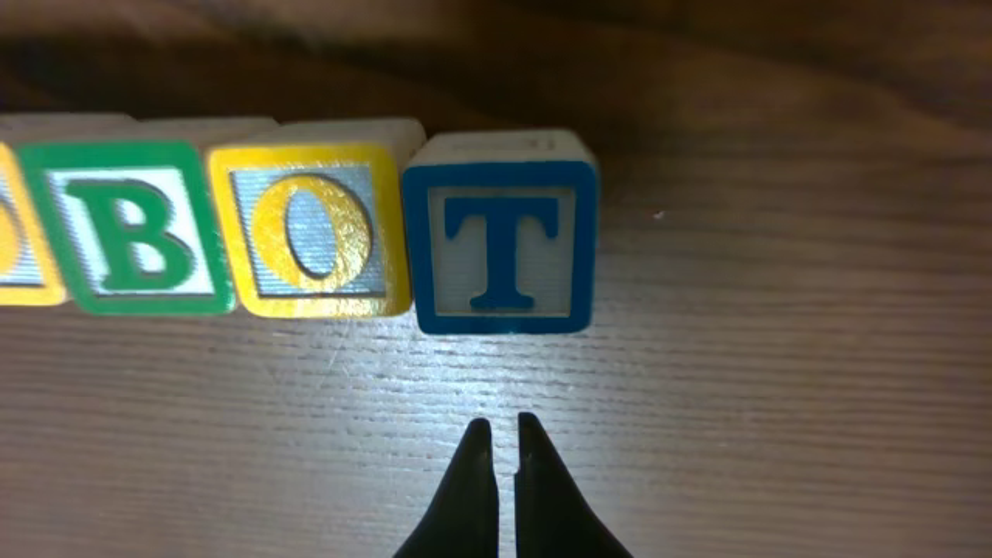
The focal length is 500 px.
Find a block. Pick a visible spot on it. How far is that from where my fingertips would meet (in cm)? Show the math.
Where the fingertips would meet: at (490, 461), depth ≈ 9.5 cm
Block: at (501, 186), depth ≈ 7.6 cm
Forward = object depth - fingertip depth = 7.6 - 9.5 = -1.9 cm
Right of the fingertips ≈ 0.2 cm
Down from the fingertips ≈ -4.8 cm
Distance = √(forward² + right² + down²) = √((-1.9)² + 0.2² + (-4.8)²) = 5.2 cm
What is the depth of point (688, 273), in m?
0.113
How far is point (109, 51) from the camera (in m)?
0.100
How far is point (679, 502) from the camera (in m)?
0.140
